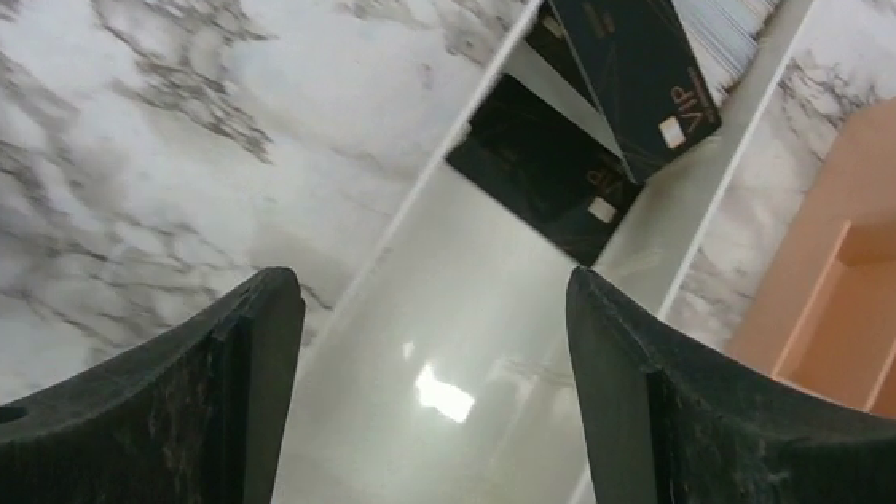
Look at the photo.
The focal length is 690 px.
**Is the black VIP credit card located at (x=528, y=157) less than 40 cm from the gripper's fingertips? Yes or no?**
yes

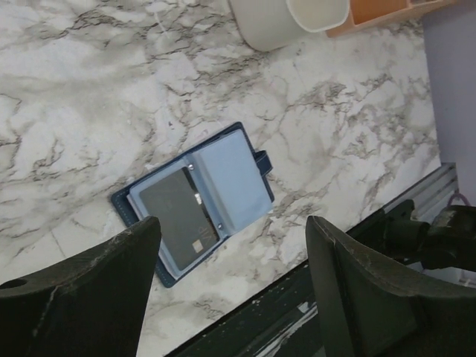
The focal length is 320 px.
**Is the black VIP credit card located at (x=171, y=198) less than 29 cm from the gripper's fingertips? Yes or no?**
yes

